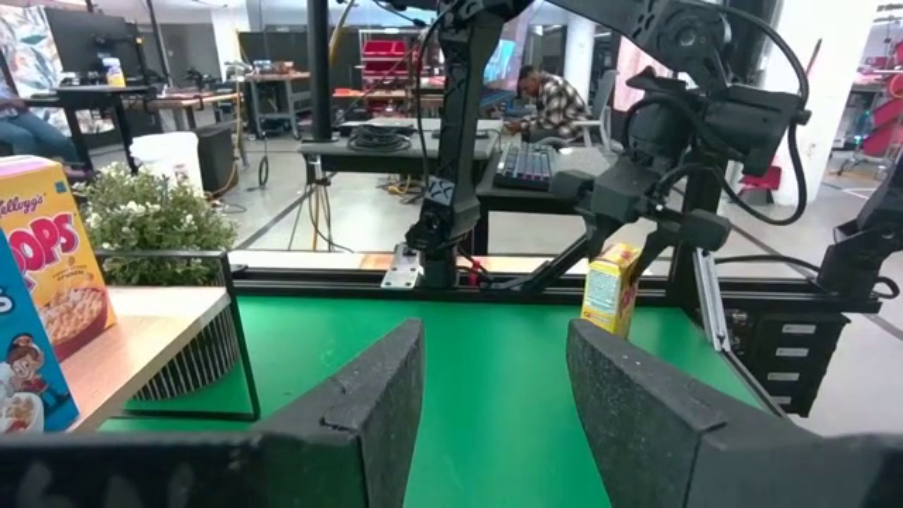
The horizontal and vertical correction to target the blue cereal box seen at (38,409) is 8.6 inches left and 3.7 inches down.
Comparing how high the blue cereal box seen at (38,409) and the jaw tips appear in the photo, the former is lower.
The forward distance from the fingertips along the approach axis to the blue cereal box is 3.5 inches.
